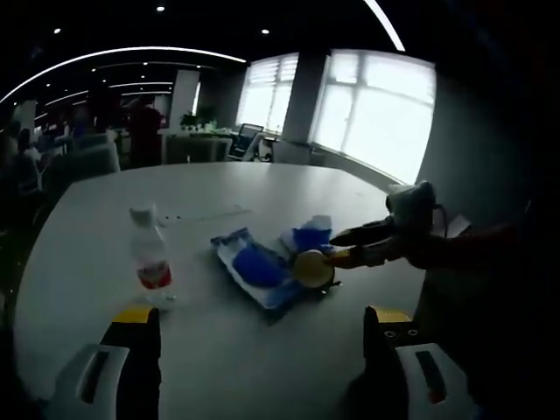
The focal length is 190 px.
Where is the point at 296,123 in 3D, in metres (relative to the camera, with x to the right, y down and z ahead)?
(0.454, -1.788, 3.025)

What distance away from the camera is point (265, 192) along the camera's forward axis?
0.755 metres

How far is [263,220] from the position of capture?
1.861ft

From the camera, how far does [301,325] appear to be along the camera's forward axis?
0.296 m

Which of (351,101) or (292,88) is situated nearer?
(351,101)

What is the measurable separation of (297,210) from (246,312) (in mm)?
439

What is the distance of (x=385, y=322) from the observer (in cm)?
7.6

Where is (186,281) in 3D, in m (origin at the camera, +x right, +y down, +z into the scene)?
(-0.169, 0.118, 0.332)

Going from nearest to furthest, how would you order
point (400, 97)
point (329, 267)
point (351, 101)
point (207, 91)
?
point (329, 267) → point (400, 97) → point (351, 101) → point (207, 91)

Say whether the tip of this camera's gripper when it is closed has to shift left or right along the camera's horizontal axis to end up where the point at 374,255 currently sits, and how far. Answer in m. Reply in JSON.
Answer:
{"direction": "right", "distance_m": 0.157}

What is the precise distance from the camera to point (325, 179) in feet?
3.602

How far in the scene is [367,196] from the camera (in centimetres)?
100.4

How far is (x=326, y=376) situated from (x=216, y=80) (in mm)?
6279

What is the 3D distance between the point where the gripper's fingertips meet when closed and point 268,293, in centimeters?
22.8

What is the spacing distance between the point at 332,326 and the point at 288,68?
13.851 ft

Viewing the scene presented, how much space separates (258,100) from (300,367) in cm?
471.3

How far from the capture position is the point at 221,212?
569 millimetres

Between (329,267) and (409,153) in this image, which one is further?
(409,153)

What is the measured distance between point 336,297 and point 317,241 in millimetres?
164

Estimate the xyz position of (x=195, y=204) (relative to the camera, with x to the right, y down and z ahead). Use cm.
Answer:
(-25.3, -5.9, 58.5)

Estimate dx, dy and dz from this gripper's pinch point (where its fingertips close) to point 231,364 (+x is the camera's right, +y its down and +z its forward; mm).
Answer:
(-57, 163, 90)

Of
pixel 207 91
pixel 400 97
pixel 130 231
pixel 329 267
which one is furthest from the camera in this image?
pixel 207 91

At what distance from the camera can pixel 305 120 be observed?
285.4 centimetres

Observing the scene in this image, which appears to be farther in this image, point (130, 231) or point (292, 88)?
point (292, 88)

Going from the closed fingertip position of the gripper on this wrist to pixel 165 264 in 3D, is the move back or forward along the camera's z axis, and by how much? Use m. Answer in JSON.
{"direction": "forward", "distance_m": 0.090}

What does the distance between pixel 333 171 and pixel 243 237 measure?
112.3 centimetres

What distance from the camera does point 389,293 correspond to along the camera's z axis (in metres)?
0.382
